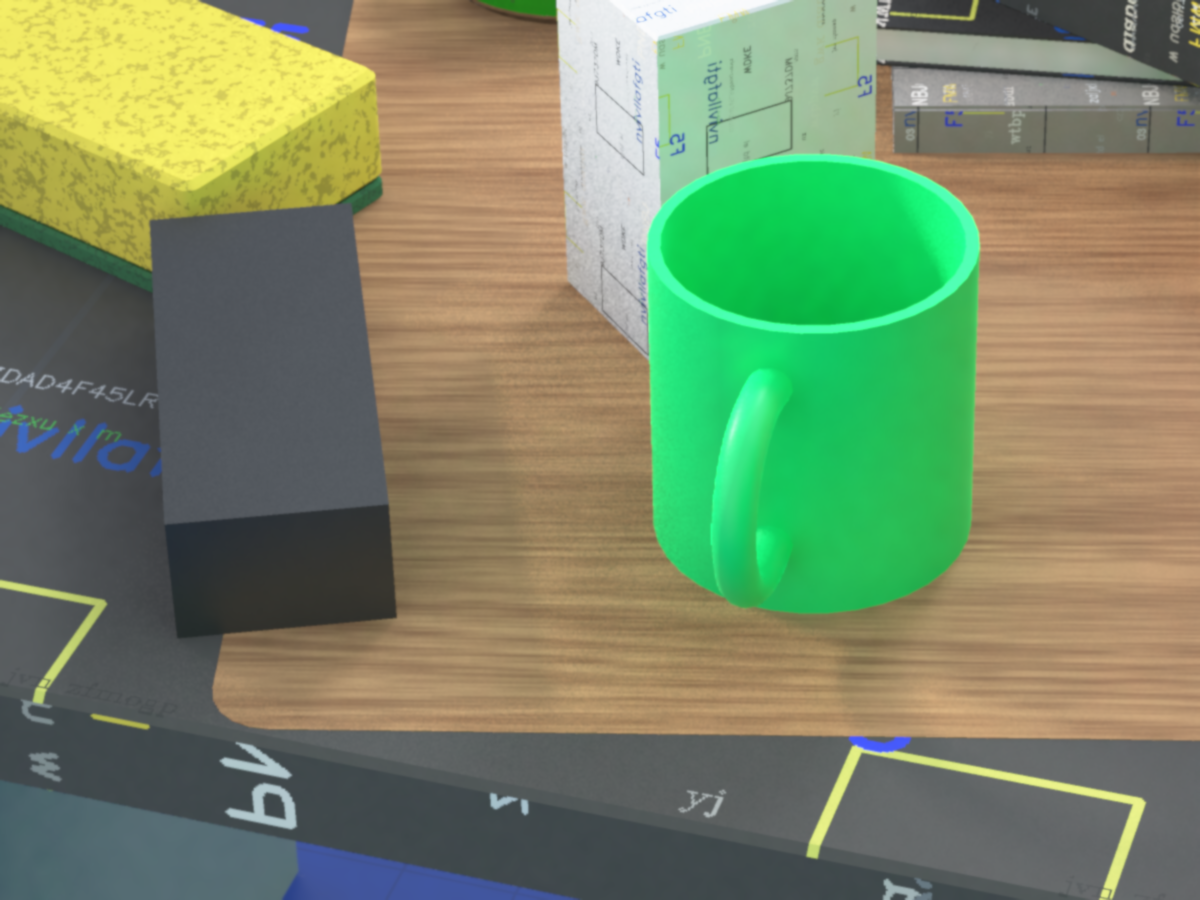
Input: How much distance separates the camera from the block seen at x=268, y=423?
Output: About 95.9 cm from the camera.
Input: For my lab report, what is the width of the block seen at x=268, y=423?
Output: Maybe 5.0 cm.
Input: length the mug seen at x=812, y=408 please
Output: 10.7 cm or so.
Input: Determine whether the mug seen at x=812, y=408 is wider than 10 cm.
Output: no
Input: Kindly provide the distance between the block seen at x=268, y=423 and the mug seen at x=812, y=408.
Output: Somewhere around 13.2 cm.
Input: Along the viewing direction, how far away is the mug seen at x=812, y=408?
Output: 91.4 cm or so.
